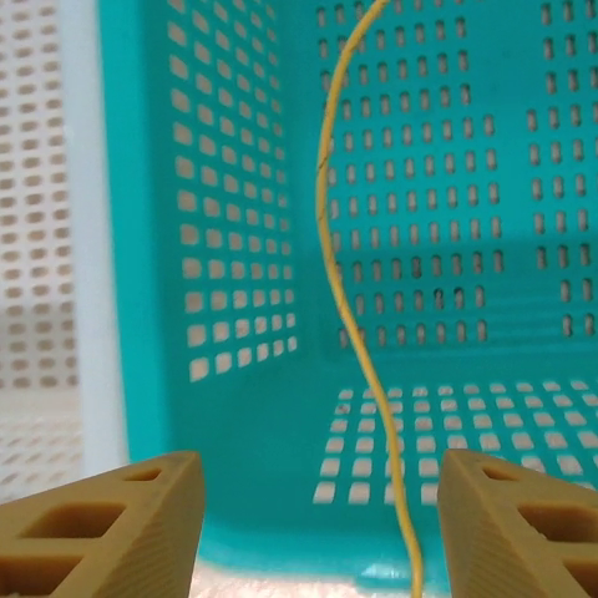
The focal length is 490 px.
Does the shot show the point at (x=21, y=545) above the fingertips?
No.
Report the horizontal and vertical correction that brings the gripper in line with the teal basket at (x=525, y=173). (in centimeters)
Right by 8.9 cm / up by 2.4 cm.
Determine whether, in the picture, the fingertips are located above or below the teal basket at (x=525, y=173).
Below.
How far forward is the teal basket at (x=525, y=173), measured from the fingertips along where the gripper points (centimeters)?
~14.9 cm.
